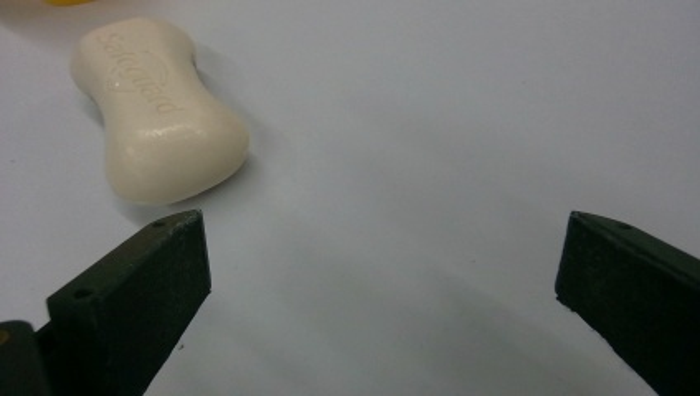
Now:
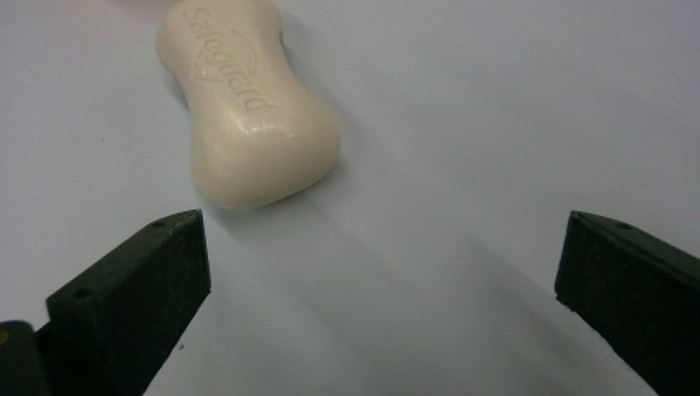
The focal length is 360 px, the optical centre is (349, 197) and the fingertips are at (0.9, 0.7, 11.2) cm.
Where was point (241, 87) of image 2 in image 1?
[152, 95]
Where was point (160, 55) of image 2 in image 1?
[76, 78]
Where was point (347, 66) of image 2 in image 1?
[257, 84]
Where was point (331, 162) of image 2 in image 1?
[241, 157]
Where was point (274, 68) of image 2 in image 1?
[184, 80]
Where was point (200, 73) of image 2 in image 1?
[113, 85]
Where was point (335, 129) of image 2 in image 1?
[243, 129]
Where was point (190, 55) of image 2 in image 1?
[104, 71]
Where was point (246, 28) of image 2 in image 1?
[158, 49]
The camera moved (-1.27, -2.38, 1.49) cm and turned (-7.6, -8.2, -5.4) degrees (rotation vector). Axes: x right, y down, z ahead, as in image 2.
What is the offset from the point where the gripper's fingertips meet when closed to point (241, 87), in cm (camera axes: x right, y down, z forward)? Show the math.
In image 1: (152, 95)
Lens distortion: small
With the camera's turn undone = (152, 95) rotated by (7.6, 8.2, 5.4) degrees = (219, 34)
Shift in y = 34 - 87 = -53 px
Pixels from centre = 34 - 197 = -163 px
Depth = (focal length · move down - pixels from centre · move ahead) / shift = (360 · (-2.38) - (-163) · 1.49) / (-53) = (-856.8 - (-242.87)) / (-53) = -613.93 / (-53) = 11.6 cm
Right of the camera = (x - centre x) · depth / focal length = (241 - 349) · 11.6 / 360 = -3.5 cm
Down from the camera = (y - centre y) · depth / focal length = (87 - 197) · 11.6 / 360 = -3.5 cm
From the fingertips = (right, down, depth) - fingertips = (-3.5, -3.5, 11.6) - (0.9, 0.7, 11.2) = (-4.4, -4.2, 0.4) cm
Between the fingers? no
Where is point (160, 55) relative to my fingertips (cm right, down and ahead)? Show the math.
In image 1: (76, 78)
Lens distortion: small
With the camera's turn undone = (76, 78) rotated by (7.6, 8.2, 5.4) degrees = (151, 14)
Shift in y = 14 - 55 = -41 px
Pixels from centre = 14 - 197 = -183 px
Depth = (focal length · move down - pixels from centre · move ahead) / shift = (360 · (-2.38) - (-183) · 1.49) / (-41) = (-856.8 - (-272.67)) / (-41) = -584.13 / (-41) = 14.2 cm
Right of the camera = (x - centre x) · depth / focal length = (160 - 349) · 14.2 / 360 = -7.5 cm
Down from the camera = (y - centre y) · depth / focal length = (55 - 197) · 14.2 / 360 = -5.6 cm
From the fingertips = (right, down, depth) - fingertips = (-7.5, -5.6, 14.2) - (0.9, 0.7, 11.2) = (-8.4, -6.3, 3.0) cm
Between the fingers? no
